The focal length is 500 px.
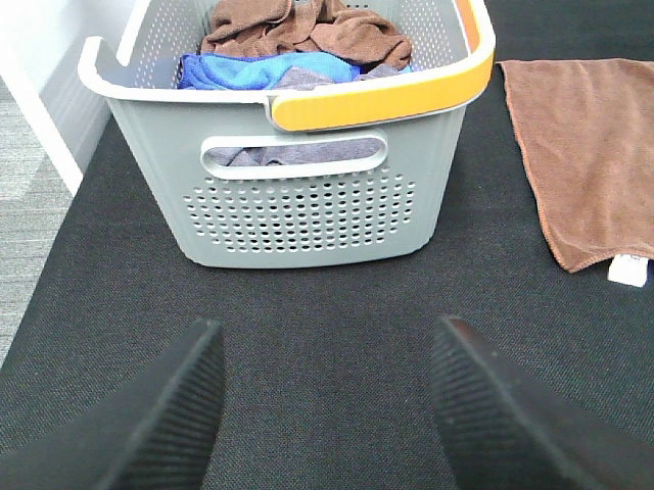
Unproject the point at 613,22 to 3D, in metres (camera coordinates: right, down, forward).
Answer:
(0.389, -0.269, 0.686)

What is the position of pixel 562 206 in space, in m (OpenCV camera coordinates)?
(0.221, -0.015, 0.472)

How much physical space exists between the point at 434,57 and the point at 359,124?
208 mm

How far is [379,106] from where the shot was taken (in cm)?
29.8

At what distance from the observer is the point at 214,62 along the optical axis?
53.0cm

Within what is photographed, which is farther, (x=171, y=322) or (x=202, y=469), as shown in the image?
(x=171, y=322)

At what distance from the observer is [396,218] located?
39.6cm

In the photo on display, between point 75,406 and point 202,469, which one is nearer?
point 202,469

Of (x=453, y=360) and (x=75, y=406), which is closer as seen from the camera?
(x=453, y=360)

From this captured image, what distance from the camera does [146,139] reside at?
32.9cm

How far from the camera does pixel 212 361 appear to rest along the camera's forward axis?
4.25 inches

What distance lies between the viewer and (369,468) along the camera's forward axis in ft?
1.091

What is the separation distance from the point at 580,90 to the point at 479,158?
175 millimetres

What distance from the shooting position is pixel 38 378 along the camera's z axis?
383 millimetres

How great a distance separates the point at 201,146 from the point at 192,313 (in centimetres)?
15.3

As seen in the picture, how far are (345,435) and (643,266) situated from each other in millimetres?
285

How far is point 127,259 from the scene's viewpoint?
0.455 metres

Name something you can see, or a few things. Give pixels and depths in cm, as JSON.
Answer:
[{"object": "grey basket", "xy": [306, 219], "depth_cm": 38.7}, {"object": "darker brown cloth", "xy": [306, 30], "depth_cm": 58.9}, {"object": "blue cloth", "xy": [255, 71], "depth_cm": 52.7}]
